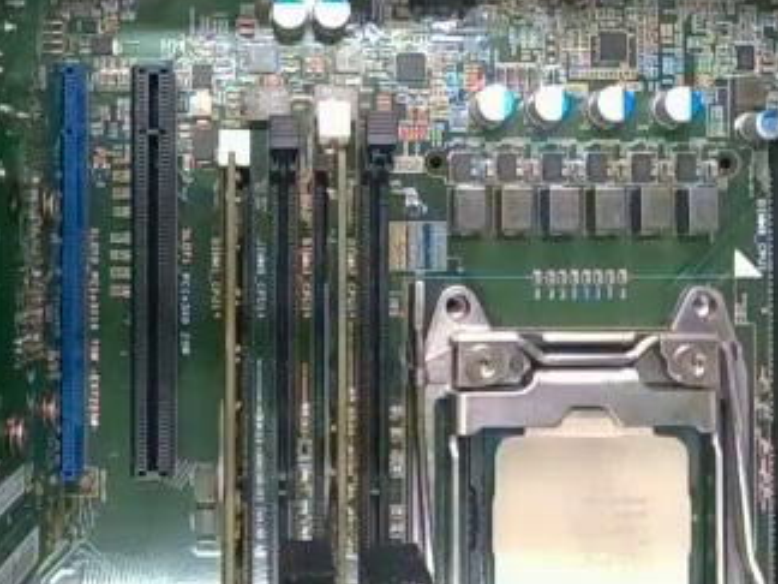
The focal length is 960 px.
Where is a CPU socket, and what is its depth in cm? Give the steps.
Position in the image: (589, 453)
Edge pixels: (416, 483), (752, 486)
Span in the image = sqrt((752 - 416)^2 + (486 - 483)^2) = 336 px
Physical span: about 7.5 cm
Depth = focal length * physical span / span in the image = 960 * 7.5 / 336 = 21.4 cm
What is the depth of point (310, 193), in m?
0.212
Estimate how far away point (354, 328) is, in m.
0.214
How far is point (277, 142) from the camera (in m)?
0.196
